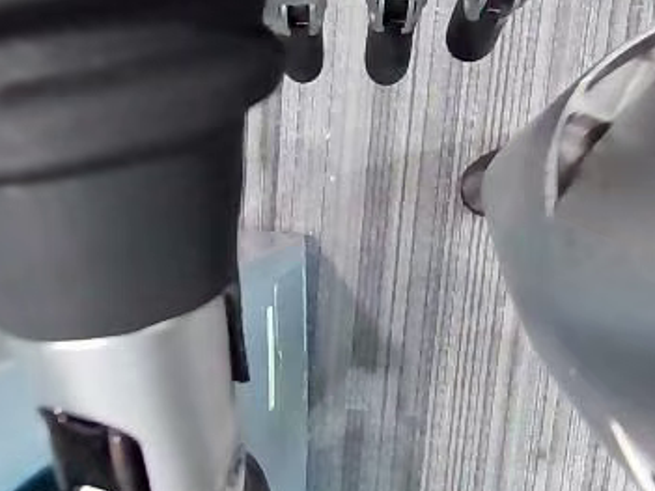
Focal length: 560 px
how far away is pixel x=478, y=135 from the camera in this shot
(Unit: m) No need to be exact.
around 0.57 meters

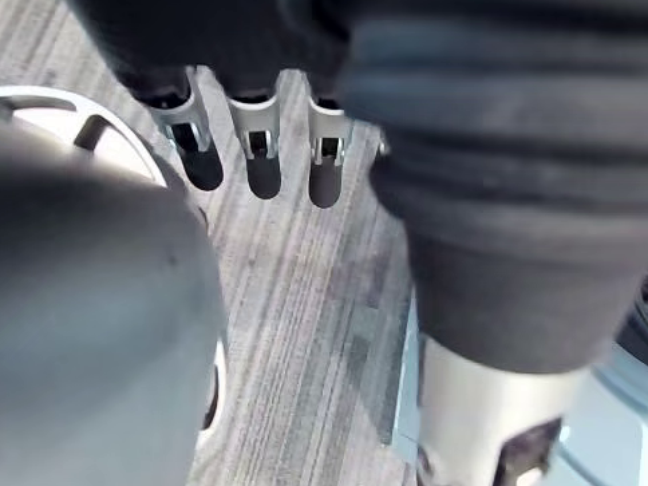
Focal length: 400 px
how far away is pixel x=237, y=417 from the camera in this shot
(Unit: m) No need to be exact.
around 0.55 meters

